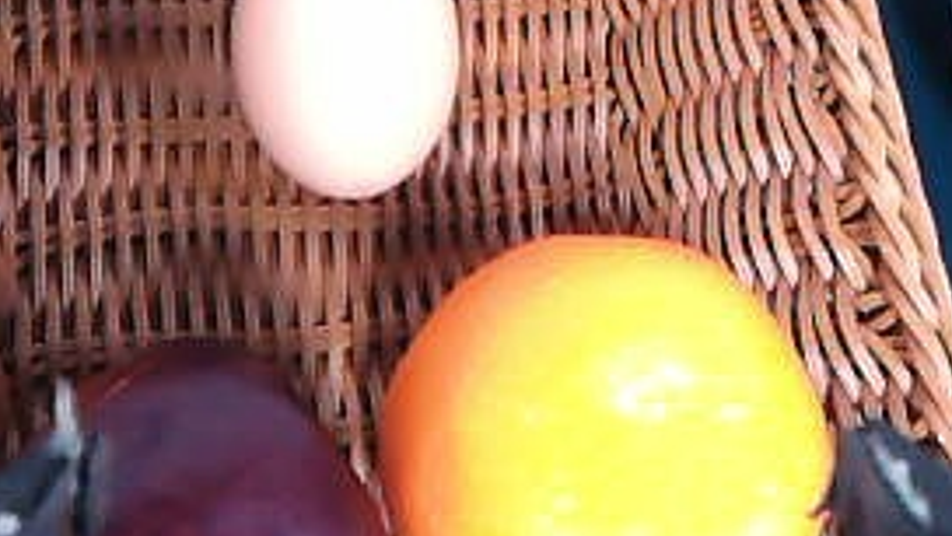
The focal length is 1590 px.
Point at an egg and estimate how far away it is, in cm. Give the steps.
Location: (344, 15)
Edges: (232, 49), (456, 49)
Apparent size = 456 − 232 = 224 px
Real size ≈ 4.2 cm
Depth = focal length × real size ÷ apparent size = 1590 × 4.2 ÷ 224 = 29.8 cm
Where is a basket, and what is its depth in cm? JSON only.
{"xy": [26, 190], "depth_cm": 30.5}
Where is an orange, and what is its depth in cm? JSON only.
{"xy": [600, 425], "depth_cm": 25.8}
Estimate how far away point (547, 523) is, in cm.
25.3
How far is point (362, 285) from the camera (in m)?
0.319
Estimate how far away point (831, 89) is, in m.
0.309
